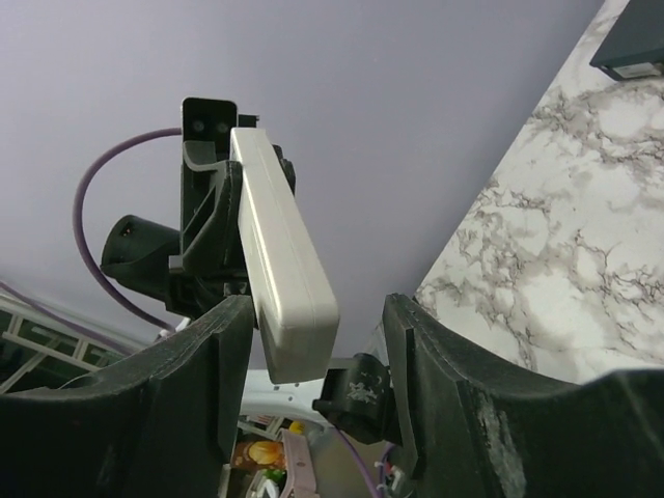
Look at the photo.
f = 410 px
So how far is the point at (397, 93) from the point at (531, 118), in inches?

Roughly 8.2 in

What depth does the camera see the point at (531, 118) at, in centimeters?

Roughly 62.1 cm

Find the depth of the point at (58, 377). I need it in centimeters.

Roughly 225.3 cm

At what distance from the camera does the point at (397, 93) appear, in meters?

Roughly 0.650 m

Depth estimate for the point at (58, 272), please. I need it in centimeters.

Roughly 71.3 cm

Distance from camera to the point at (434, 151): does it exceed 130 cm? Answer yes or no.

No

